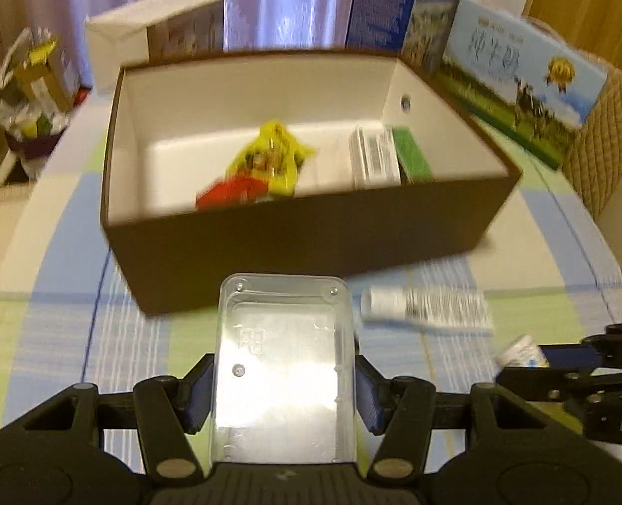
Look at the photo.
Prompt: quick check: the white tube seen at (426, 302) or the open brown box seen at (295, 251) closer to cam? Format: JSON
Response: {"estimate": "open brown box"}

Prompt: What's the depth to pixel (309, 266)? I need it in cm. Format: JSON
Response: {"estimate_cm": 29.5}

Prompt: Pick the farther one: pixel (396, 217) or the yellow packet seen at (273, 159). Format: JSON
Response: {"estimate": "yellow packet seen at (273, 159)"}

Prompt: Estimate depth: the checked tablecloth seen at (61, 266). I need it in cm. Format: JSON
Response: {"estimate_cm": 29.9}

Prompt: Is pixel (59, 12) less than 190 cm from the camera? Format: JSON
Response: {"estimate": true}

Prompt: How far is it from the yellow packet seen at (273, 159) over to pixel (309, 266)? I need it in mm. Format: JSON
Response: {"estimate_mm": 157}

